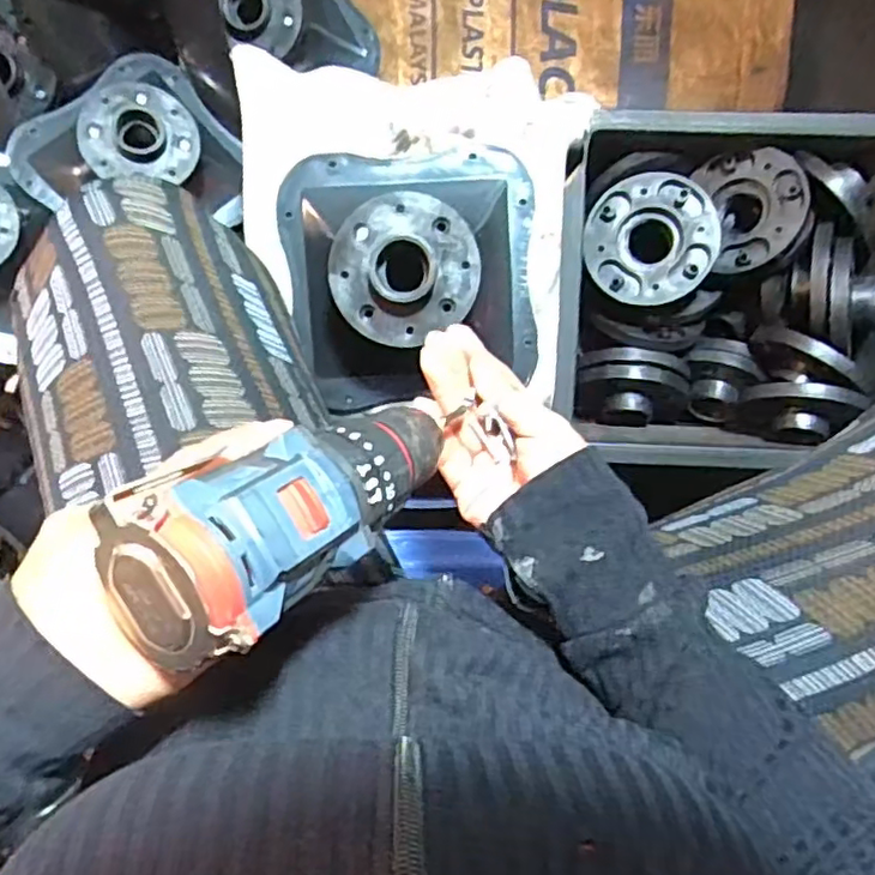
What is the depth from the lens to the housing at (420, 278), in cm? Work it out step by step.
Edges: (349, 155), (349, 413)
Real size parallel to the image plane ≈ 17.8 cm
Size in pixels = 413 - 155 = 258 px
Focal length ≈ 730 px
Distance = focal length × real size / size in pixels = 730 × 17.8 / 258 = 50.4 cm
